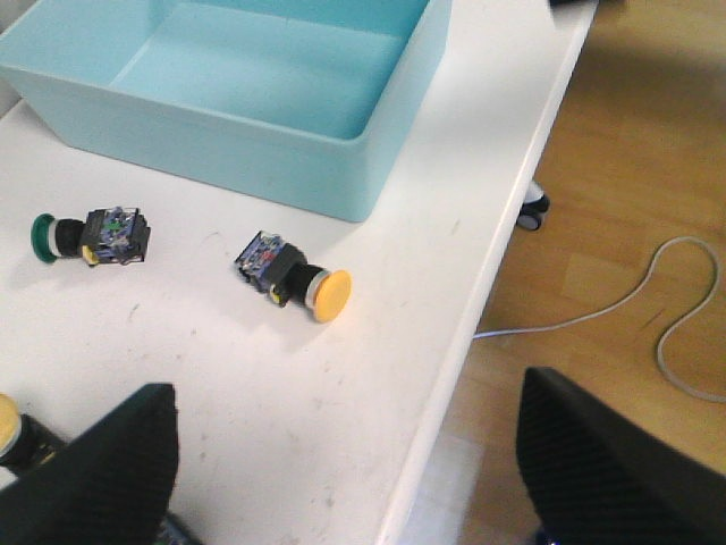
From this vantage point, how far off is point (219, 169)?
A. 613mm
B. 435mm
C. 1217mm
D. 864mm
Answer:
B
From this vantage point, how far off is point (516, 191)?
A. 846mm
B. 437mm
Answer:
B
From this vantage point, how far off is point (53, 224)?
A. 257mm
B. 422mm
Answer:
B
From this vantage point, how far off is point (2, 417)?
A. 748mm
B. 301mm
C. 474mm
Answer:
B
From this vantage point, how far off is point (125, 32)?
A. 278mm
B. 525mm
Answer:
B
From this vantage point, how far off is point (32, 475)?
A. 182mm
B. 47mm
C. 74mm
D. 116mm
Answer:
C
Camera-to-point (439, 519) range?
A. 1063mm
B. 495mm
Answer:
A
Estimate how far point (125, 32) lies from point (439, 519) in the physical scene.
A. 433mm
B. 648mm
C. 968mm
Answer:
C
